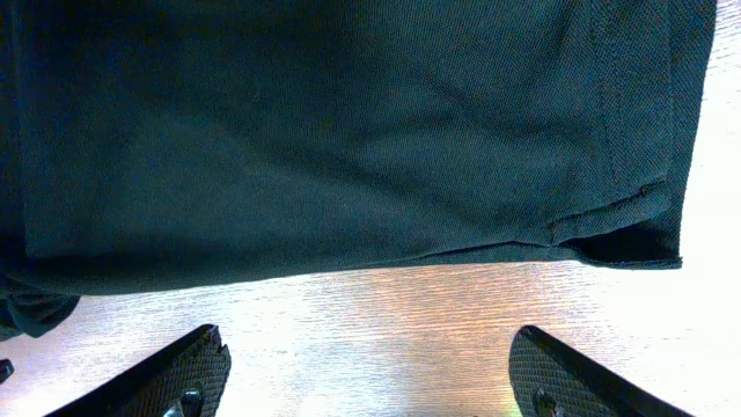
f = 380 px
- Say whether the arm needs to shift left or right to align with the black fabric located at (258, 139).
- Hmm, left.
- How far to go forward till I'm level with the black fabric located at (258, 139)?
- I'd say 3.8 in.
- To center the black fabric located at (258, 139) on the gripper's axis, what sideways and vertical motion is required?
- It's 2.0 in to the left and 1.1 in up.
